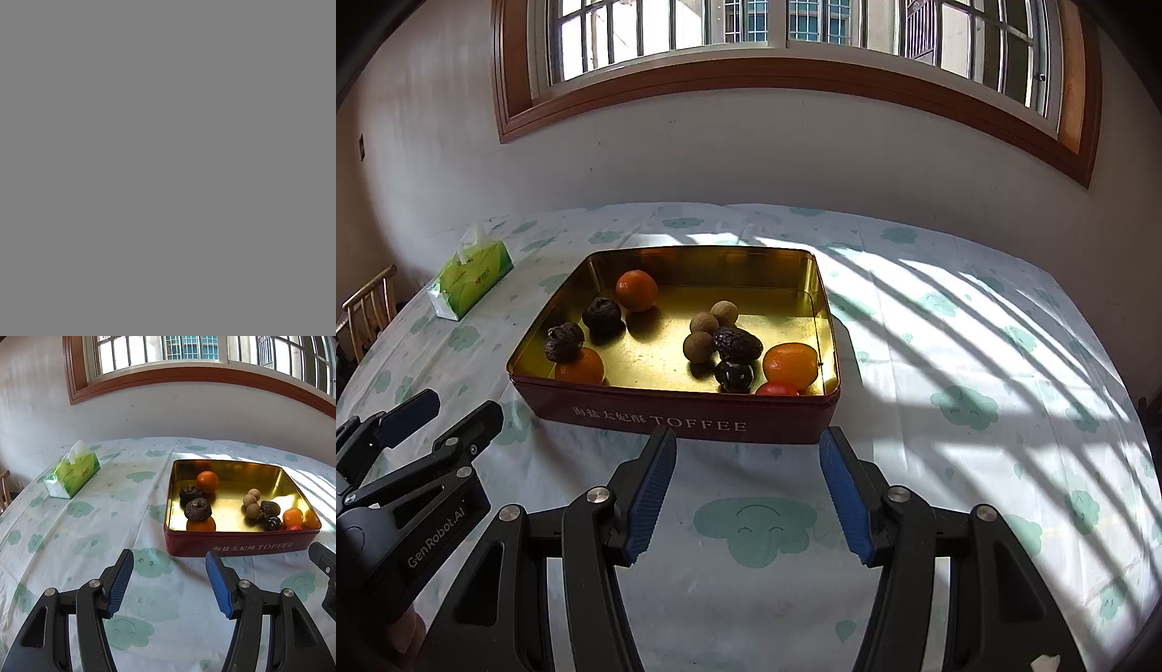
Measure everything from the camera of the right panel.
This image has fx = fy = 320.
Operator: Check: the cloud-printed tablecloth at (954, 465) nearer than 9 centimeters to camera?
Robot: nope
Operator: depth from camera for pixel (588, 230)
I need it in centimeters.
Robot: Roughly 47.4 centimeters from the viewpoint.
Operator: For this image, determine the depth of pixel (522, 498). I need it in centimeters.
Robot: Estimated at 16.4 centimeters.
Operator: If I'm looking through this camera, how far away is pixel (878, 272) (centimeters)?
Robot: I'd say 36.0 centimeters.
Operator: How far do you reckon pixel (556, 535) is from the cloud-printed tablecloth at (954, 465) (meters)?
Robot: About 0.236 meters, straight-line.
